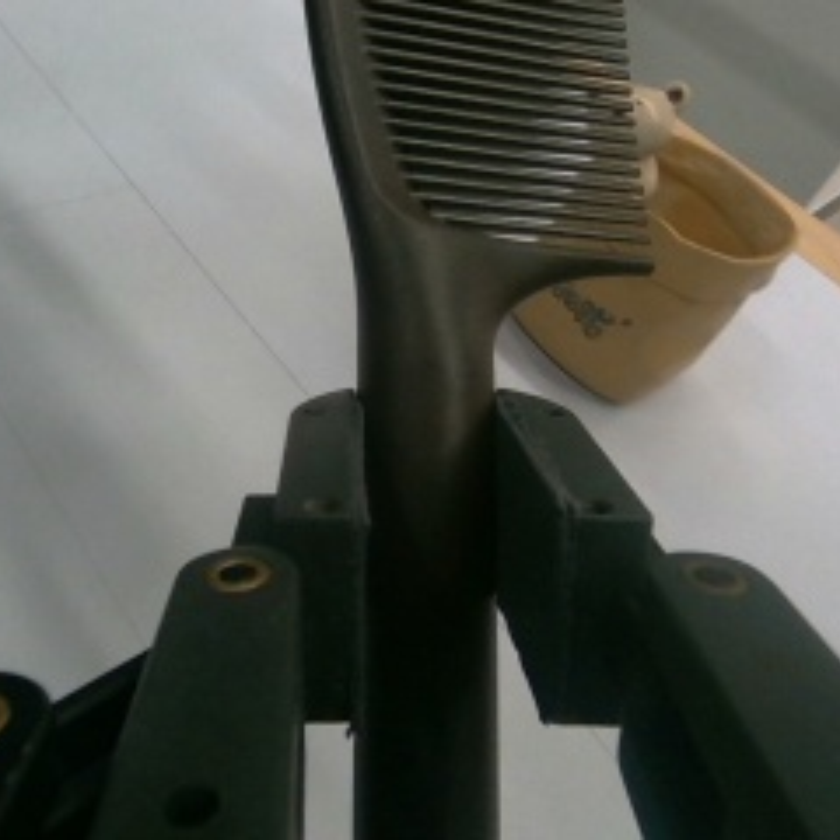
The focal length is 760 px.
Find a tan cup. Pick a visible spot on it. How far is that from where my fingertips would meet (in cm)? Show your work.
Where the fingertips would meet: at (415, 477), depth: about 11.2 cm
Tan cup: at (621, 327), depth: about 27.6 cm
Forward = object depth - fingertip depth = 27.6 - 11.2 = 16.4 cm
Right of the fingertips: about 8.8 cm
Down from the fingertips: about -4.3 cm
Distance = sqrt(forward^2 + right^2 + down^2) = sqrt(16.4^2 + 8.8^2 + (-4.3)^2) = 19.1 cm
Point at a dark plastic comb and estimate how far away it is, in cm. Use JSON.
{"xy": [474, 89], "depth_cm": 9.3}
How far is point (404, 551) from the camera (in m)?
0.088
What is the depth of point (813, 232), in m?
0.473
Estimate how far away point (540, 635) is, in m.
0.078
